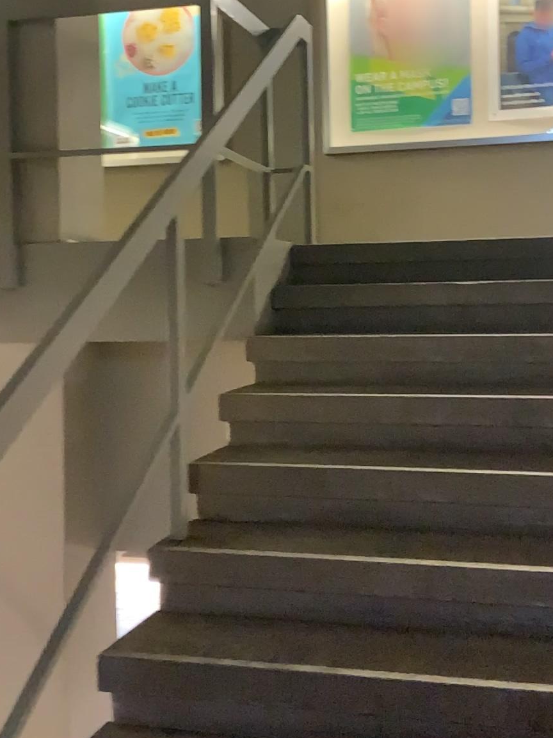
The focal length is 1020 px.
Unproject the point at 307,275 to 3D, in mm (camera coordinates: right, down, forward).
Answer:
(116, -348, 3784)

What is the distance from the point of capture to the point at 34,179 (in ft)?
12.2

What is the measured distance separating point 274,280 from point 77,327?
172 centimetres

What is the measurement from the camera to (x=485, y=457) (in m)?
2.84

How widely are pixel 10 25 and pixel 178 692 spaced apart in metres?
2.48

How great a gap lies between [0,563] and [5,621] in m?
0.21

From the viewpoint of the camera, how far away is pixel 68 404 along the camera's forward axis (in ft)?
12.9

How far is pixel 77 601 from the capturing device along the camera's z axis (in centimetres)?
393

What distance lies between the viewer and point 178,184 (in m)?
2.76

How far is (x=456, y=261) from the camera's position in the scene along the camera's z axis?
3.78 metres

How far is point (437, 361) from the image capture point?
3270 millimetres

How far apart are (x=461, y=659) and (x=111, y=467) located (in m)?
1.98

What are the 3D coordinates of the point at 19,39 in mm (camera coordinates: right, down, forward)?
(-943, -1204, 3666)

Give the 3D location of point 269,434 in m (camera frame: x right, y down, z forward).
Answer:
(-0.02, 0.19, 3.11)

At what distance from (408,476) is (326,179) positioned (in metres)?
1.88

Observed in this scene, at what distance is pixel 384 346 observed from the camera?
3.34 m

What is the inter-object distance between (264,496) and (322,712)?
708mm

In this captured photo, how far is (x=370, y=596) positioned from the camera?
2489mm
